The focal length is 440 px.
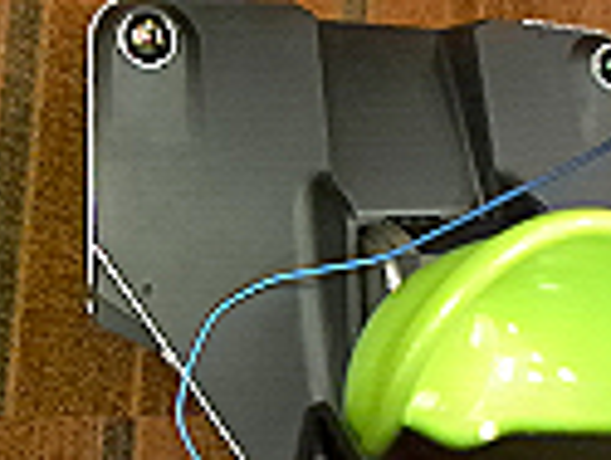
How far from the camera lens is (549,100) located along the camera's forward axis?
55.7cm

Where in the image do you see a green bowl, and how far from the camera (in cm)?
(540, 330), 14.5 cm

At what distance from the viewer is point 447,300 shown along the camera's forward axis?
12.1cm

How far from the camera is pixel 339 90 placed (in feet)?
1.657

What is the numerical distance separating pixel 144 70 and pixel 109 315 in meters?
0.231

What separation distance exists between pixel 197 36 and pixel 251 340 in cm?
29.7

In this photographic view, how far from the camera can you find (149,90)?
1.348 ft

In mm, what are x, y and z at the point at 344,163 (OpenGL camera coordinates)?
(41, 71, -483)

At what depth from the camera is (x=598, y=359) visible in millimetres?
140

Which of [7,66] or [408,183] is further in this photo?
[7,66]

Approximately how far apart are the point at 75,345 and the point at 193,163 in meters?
0.396

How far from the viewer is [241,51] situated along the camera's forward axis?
1.448 feet

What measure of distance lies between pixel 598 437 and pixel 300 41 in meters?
0.434

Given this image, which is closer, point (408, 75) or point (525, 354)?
point (525, 354)

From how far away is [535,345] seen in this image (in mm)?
146

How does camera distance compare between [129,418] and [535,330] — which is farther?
[129,418]

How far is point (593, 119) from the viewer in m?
0.569

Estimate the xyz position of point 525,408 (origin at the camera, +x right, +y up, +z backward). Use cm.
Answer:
(6.8, -5.6, -14.5)
